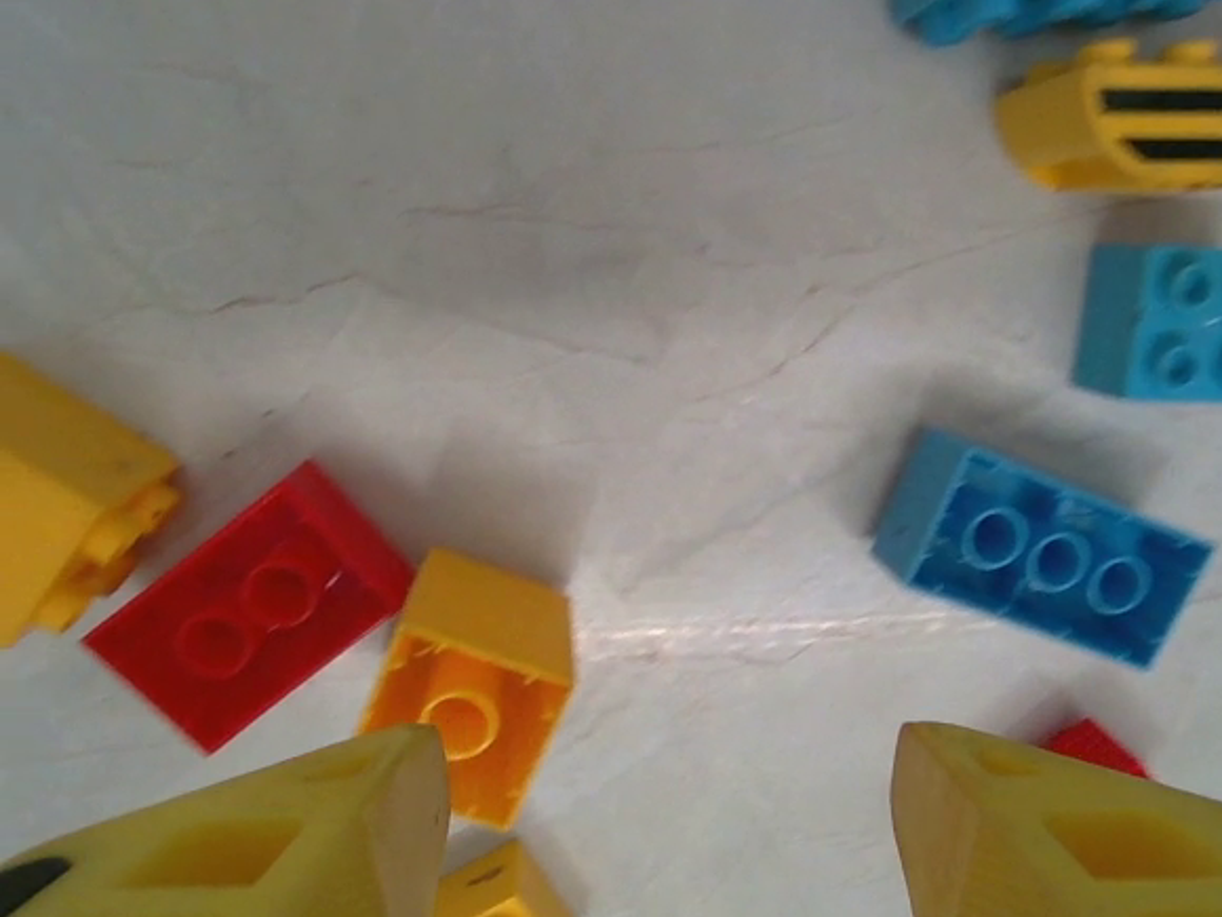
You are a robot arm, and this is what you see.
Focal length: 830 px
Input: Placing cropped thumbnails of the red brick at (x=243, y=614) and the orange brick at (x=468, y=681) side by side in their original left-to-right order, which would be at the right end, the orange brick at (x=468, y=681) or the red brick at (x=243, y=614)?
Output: the orange brick
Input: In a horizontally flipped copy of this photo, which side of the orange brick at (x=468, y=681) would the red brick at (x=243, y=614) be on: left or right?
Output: right
